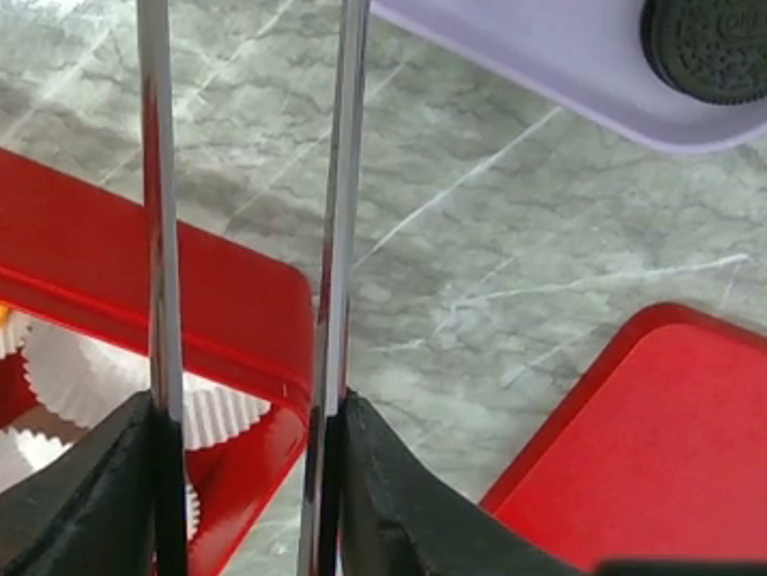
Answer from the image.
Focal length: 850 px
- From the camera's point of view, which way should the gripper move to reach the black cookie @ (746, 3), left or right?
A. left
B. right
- B. right
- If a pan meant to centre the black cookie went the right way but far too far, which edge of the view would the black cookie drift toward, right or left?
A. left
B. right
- A. left
